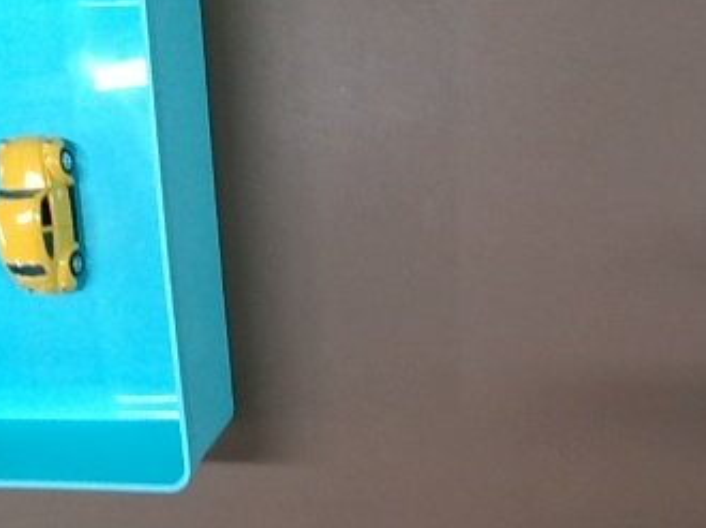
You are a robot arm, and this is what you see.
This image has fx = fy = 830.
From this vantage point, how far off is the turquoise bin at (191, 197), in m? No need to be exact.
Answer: 0.53m
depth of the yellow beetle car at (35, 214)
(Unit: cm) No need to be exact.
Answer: 57cm
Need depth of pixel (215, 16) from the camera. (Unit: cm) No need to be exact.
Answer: 56cm
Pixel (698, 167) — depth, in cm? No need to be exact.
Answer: 50cm
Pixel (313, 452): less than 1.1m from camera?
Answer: Yes
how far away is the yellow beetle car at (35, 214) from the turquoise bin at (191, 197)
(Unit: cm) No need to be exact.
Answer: 12cm
